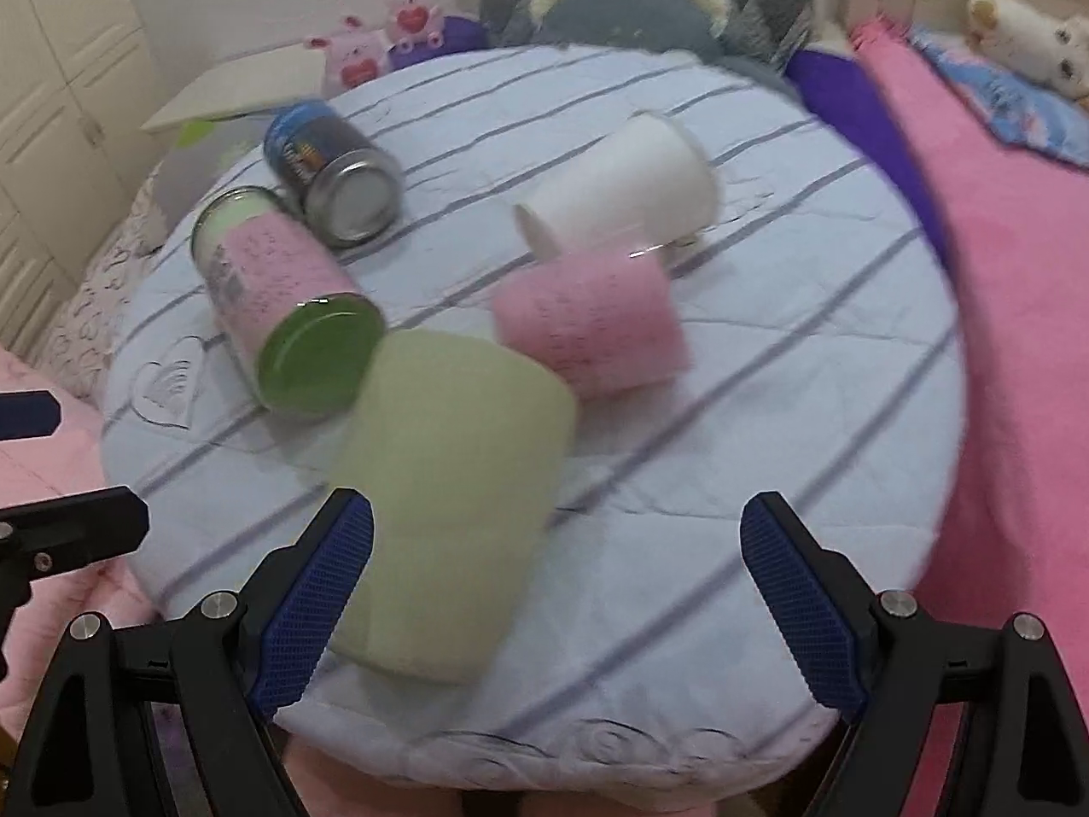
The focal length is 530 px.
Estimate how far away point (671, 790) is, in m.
0.150
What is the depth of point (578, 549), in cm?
19.1
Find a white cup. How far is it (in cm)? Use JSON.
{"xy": [645, 183], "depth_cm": 23.5}
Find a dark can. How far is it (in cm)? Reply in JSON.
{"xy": [341, 179], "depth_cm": 26.3}
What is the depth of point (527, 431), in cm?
16.2
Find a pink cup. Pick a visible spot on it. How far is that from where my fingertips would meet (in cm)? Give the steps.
Where the fingertips would meet: at (557, 503), depth ≈ 12.9 cm
Pink cup: at (588, 314), depth ≈ 19.2 cm
Forward = object depth - fingertip depth = 19.2 - 12.9 = 6.3 cm
Right of the fingertips ≈ 1.2 cm
Down from the fingertips ≈ -5.2 cm
Total distance = √(forward² + right² + down²) = √(6.3² + 1.2² + (-5.2)²) = 8.3 cm
